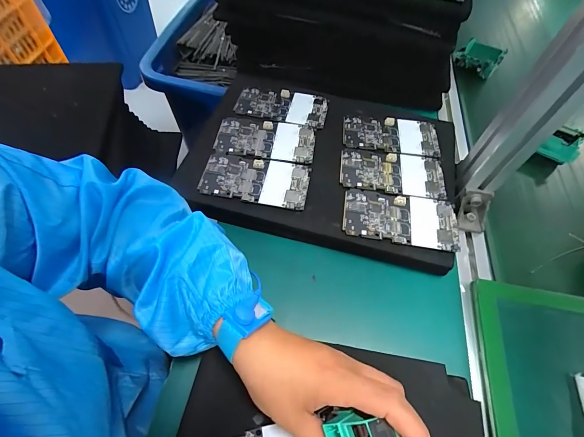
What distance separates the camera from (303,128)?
44.0cm

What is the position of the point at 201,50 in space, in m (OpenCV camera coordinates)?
(-0.210, -0.391, 0.729)

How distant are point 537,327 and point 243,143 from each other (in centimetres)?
39.7

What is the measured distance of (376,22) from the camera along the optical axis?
1.352 ft

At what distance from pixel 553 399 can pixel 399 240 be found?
0.658 feet

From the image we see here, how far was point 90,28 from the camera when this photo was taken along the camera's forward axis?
4.234 feet

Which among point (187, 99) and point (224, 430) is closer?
point (224, 430)

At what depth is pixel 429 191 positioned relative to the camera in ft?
1.277

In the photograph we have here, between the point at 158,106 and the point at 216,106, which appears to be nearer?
the point at 216,106

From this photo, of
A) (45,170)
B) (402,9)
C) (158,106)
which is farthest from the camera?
(158,106)

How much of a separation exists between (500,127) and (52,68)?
0.702m

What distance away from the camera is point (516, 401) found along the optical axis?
0.984ft

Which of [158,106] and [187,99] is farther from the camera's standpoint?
[158,106]

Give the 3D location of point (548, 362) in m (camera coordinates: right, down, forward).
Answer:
(0.254, 0.143, 0.312)

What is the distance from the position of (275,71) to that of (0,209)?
0.428 metres

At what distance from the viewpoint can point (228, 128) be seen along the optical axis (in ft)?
1.410

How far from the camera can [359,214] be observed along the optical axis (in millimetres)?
370

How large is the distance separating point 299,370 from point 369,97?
1.375 ft

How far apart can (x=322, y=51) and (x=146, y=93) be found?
1325 mm

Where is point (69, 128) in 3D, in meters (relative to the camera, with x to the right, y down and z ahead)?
(-0.376, -0.153, 0.532)

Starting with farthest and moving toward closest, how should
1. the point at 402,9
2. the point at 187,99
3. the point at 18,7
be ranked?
the point at 18,7
the point at 187,99
the point at 402,9

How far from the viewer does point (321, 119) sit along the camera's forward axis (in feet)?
1.484

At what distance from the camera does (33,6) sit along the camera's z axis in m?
0.802
